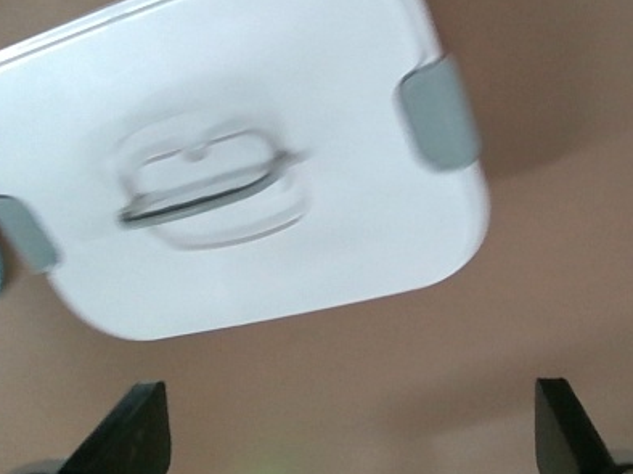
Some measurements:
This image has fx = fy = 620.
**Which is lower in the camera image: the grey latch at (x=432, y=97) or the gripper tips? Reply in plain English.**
The gripper tips are lower in the camera image.

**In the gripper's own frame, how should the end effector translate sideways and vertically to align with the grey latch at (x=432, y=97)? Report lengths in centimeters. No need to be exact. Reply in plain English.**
To center the grey latch at (x=432, y=97) on the tool axis, the gripper moves 4 cm right and 7 cm up.

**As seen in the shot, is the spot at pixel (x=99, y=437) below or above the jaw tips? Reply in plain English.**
In the shot, the spot at pixel (x=99, y=437) is below the jaw tips.

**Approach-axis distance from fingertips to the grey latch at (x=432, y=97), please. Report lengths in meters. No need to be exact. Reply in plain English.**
In the gripper's forward direction, the gap from the tips to the grey latch at (x=432, y=97) measures 0.20 m.

